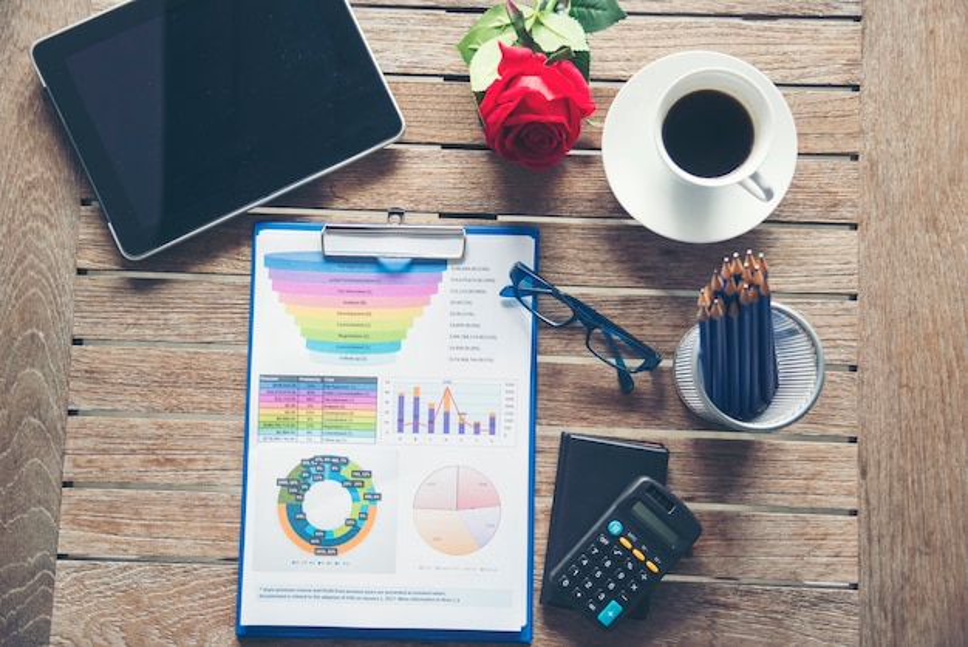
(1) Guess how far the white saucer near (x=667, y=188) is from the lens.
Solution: Around 95.3 cm.
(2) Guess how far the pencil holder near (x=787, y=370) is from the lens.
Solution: Around 92.2 cm.
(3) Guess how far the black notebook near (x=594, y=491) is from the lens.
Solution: Around 96.6 cm.
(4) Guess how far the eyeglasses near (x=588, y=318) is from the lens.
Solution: Around 96.9 cm.
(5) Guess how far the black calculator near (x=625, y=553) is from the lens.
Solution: Around 94.1 cm.
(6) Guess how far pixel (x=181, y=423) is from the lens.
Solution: Around 98.4 cm.
